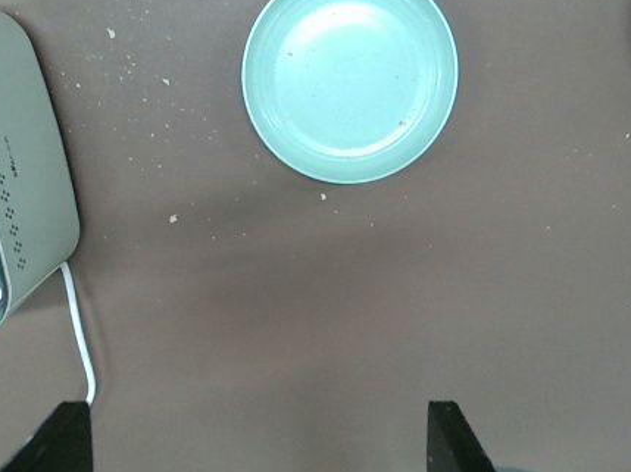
up or down in the cam view to aim at the pale green plate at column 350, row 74
=> up
Camera view: the beige toaster left or right of the gripper?
=> left
How far away from the viewer does the pale green plate sit? A rough figure will do. Write numbers in words.
=> fifty-four centimetres
Am I supposed to move up or down in my camera frame to point at the beige toaster?
=> up
Quick check: fingertips to the beige toaster, along the approach axis, how far? A rough figure will do. Write numbers in words.
=> twenty-seven centimetres
